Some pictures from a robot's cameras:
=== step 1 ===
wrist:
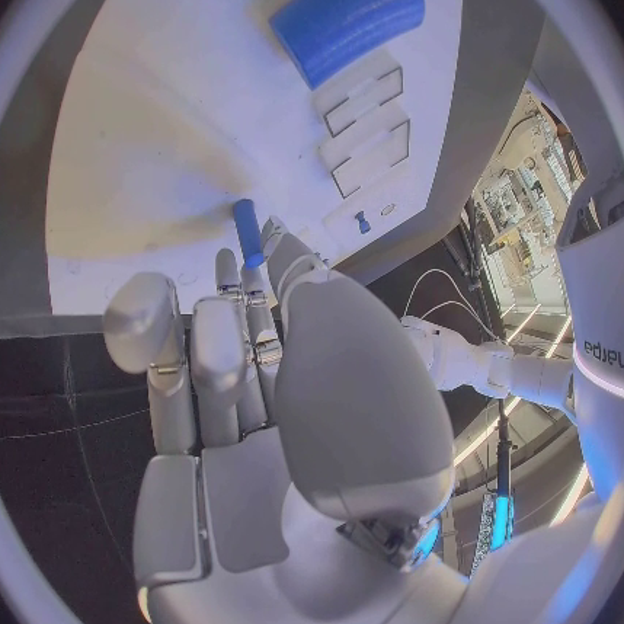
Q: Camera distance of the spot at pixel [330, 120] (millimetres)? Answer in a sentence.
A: Seen from the camera, the spot at pixel [330, 120] lies at a depth of 96 millimetres.
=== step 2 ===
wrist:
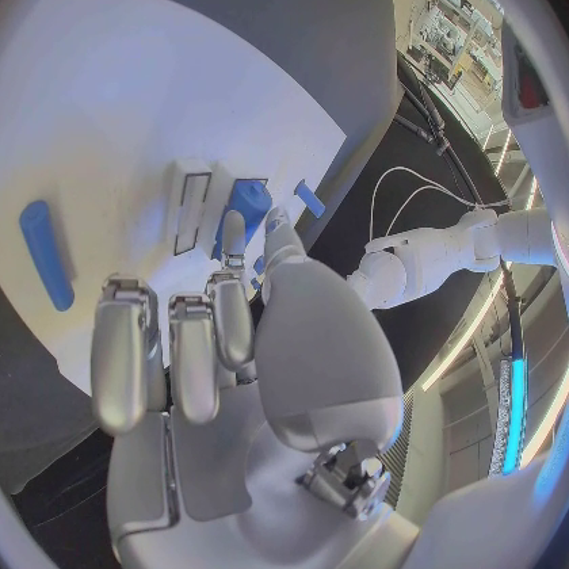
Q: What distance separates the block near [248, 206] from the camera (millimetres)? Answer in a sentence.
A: The block near [248, 206] lies at roughly 115 millimetres from the camera.
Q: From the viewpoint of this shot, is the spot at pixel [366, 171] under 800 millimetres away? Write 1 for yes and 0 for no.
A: 1
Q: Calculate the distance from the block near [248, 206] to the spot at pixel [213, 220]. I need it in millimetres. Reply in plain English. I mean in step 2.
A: Straight-line distance, the block near [248, 206] to the spot at pixel [213, 220]: 29 millimetres.
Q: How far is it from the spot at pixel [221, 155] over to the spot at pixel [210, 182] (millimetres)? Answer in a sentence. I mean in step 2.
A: The real-world distance between the spot at pixel [221, 155] and the spot at pixel [210, 182] is approximately 18 millimetres.
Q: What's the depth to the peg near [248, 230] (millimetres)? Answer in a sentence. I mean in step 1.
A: The camera is separated from the peg near [248, 230] by 122 millimetres.
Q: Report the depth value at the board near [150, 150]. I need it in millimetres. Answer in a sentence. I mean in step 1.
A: The camera is separated from the board near [150, 150] by 69 millimetres.
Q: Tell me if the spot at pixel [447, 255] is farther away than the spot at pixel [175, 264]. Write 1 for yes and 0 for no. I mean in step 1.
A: 1
